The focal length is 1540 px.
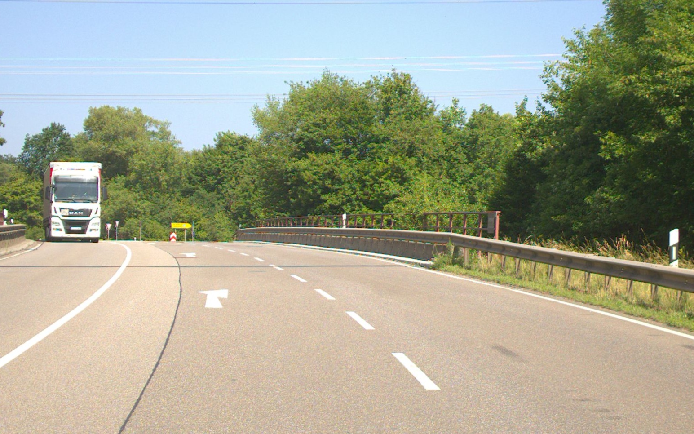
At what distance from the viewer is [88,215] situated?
254 ft

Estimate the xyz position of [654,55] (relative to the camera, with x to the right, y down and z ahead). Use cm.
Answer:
(716, -375, 3573)

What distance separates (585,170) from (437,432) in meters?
29.3

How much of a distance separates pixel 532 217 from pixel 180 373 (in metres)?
31.8

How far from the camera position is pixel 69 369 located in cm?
1356

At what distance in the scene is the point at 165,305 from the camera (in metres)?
22.0

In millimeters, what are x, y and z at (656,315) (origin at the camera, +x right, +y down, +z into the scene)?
(4117, 1300, 20422)

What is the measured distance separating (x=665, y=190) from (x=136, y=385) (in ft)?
79.8

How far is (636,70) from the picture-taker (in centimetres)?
3572

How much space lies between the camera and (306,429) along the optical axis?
10293 millimetres

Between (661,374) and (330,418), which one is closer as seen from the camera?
(330,418)

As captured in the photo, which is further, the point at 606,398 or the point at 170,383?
the point at 170,383

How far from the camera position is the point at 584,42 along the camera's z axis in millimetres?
40933

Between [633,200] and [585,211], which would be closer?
[633,200]

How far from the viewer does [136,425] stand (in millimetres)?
10331

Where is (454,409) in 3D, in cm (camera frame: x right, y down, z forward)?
(79, 140, 1124)

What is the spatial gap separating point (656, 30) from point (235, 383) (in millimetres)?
25999

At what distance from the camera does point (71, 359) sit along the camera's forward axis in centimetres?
1449

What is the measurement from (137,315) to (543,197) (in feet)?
83.3

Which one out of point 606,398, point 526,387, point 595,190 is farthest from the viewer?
point 595,190

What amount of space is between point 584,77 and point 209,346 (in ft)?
86.2

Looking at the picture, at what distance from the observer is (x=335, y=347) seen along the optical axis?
52.3 feet

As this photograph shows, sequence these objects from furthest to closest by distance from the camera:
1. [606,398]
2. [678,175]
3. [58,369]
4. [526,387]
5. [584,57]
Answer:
[584,57] > [678,175] > [58,369] > [526,387] > [606,398]
